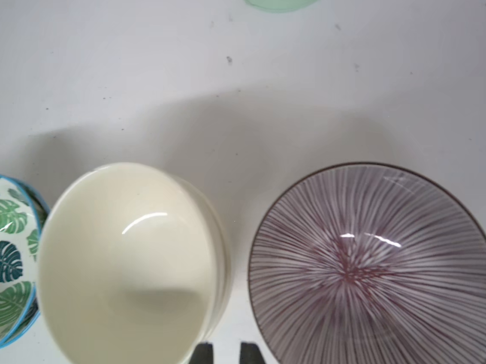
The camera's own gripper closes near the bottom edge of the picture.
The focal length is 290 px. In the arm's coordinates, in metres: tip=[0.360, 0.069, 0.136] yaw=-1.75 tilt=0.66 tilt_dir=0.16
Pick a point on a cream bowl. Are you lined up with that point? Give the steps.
Cream bowl: pixel (127, 273)
Going straight down, the gripper lands at: (250, 315)
Error right in the image ≈ -0.094 m
Error up in the image ≈ 0.013 m
Image right, in the arm's axes = (cos(yaw), sin(yaw)) = (cos(-1.75), sin(-1.75)) = (-0.178, -0.984)
Image up, in the arm's axes = (-sin(yaw), cos(yaw)) = (0.984, -0.178)
Move = error right × image right + error up × image up = -0.094 × (-0.178, -0.984) + 0.013 × (0.984, -0.178) = (0.030, 0.090) m
Goal = tip + move = (0.360, 0.069) + (0.030, 0.090) = (0.390, 0.159) m
Distance to move = √(0.030² + 0.090²) = 0.095 m
Lined up (within 0.02 m)? 0.095 ≥ 0.02, so no
